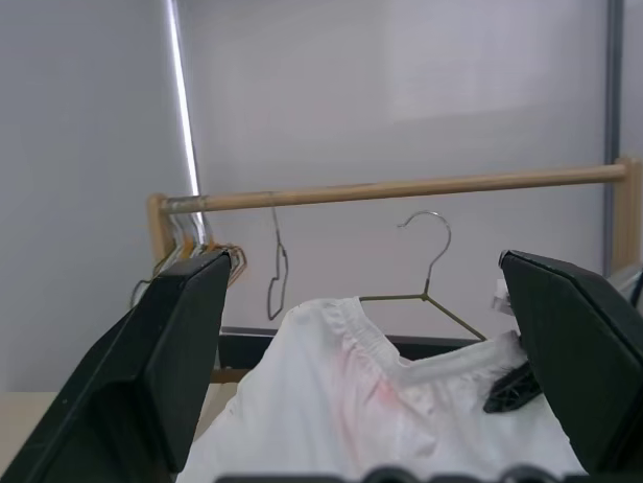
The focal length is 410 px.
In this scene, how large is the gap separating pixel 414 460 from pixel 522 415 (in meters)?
0.110

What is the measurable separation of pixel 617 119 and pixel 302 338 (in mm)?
968

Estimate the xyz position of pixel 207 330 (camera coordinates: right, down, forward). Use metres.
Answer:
(-0.024, 0.019, 0.086)

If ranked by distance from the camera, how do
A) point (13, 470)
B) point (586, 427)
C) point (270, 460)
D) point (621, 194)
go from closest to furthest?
1. point (13, 470)
2. point (586, 427)
3. point (270, 460)
4. point (621, 194)

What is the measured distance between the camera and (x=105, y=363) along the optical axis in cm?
6.4

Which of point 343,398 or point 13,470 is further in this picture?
point 343,398

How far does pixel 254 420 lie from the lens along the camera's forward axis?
15.95 inches

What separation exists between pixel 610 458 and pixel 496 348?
35.3 centimetres

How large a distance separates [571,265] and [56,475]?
0.315ft

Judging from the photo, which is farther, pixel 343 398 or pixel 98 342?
pixel 343 398

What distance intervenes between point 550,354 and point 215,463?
1.291 ft

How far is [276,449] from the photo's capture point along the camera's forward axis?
391 millimetres

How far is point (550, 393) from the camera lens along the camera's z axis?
0.281ft

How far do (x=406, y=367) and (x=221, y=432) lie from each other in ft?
0.648

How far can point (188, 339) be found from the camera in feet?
0.248

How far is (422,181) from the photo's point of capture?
2.163 feet

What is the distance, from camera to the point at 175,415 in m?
0.071

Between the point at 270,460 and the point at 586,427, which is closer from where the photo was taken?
the point at 586,427

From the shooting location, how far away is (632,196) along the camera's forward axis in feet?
1.973

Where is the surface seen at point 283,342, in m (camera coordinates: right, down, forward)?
(-0.041, 0.108, 0.440)

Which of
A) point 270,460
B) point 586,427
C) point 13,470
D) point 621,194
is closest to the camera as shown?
point 13,470

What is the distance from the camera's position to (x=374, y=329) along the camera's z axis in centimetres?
43.3

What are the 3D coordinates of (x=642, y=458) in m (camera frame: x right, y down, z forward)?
(0.050, 0.034, 0.062)
